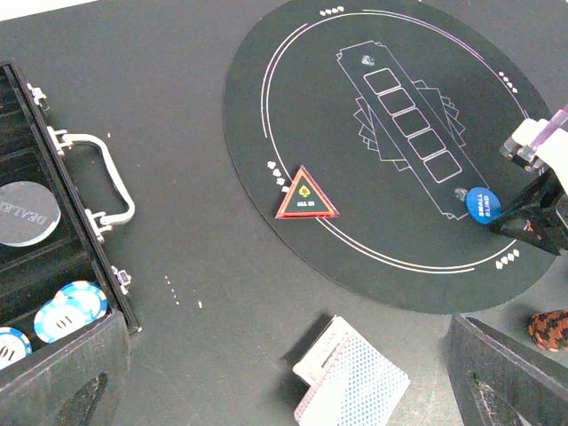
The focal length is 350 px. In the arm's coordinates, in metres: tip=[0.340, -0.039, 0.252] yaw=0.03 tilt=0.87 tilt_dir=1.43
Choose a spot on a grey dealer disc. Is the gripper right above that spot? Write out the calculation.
Grey dealer disc: pixel (25, 213)
Where the gripper would land: (236, 355)
Gap right in the image ~ -0.197 m
Gap up in the image ~ 0.115 m
Image right, in the arm's axes = (cos(yaw), sin(yaw)) = (cos(0.03), sin(0.03)) = (1.000, 0.030)
Image up, in the arm's axes = (-sin(yaw), cos(yaw)) = (-0.030, 1.000)
Move = gap right * image right + gap up * image up = -0.197 * (1.000, 0.030) + 0.115 * (-0.030, 1.000) = (-0.200, 0.109) m
Goal = tip + move = (0.340, -0.039) + (-0.200, 0.109) = (0.140, 0.070) m
Length of the move = sqrt((-0.200)**2 + 0.109**2) = 0.228 m
Lined up (within 0.02 m)? 0.228 >= 0.02, so no
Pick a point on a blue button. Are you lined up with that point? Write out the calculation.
Blue button: pixel (483, 203)
Where the gripper would land: (236, 355)
Gap right in the image ~ 0.292 m
Gap up in the image ~ 0.176 m
Image right, in the arm's axes = (cos(yaw), sin(yaw)) = (cos(0.03), sin(0.03)) = (1.000, 0.030)
Image up, in the arm's axes = (-sin(yaw), cos(yaw)) = (-0.030, 1.000)
Move = gap right * image right + gap up * image up = 0.292 * (1.000, 0.030) + 0.176 * (-0.030, 1.000) = (0.287, 0.185) m
Goal = tip + move = (0.340, -0.039) + (0.287, 0.185) = (0.627, 0.146) m
Length of the move = sqrt(0.287**2 + 0.185**2) = 0.341 m
Lined up (within 0.02 m)? 0.341 >= 0.02, so no
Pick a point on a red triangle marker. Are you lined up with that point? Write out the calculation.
Red triangle marker: pixel (304, 196)
Where the gripper would land: (236, 355)
Gap right in the image ~ 0.064 m
Gap up in the image ~ 0.161 m
Image right, in the arm's axes = (cos(yaw), sin(yaw)) = (cos(0.03), sin(0.03)) = (1.000, 0.030)
Image up, in the arm's axes = (-sin(yaw), cos(yaw)) = (-0.030, 1.000)
Move = gap right * image right + gap up * image up = 0.064 * (1.000, 0.030) + 0.161 * (-0.030, 1.000) = (0.059, 0.163) m
Goal = tip + move = (0.340, -0.039) + (0.059, 0.163) = (0.399, 0.124) m
Length of the move = sqrt(0.059**2 + 0.163**2) = 0.173 m
Lined up (within 0.02 m)? 0.173 >= 0.02, so no
